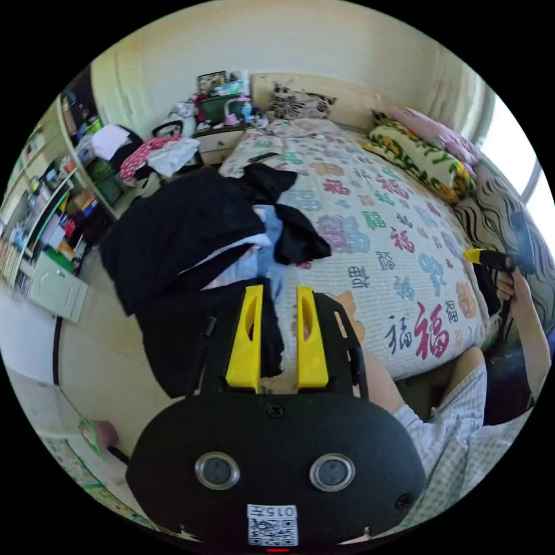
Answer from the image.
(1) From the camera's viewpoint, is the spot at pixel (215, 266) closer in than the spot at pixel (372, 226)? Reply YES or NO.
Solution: YES
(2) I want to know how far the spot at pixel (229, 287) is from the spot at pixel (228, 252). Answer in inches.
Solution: approximately 2.5 in
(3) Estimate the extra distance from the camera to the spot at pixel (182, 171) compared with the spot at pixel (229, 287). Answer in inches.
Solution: approximately 45.7 in
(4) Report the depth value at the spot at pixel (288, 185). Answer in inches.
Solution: approximately 25.3 in
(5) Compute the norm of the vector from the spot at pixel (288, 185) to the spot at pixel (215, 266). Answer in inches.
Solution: approximately 22.2 in
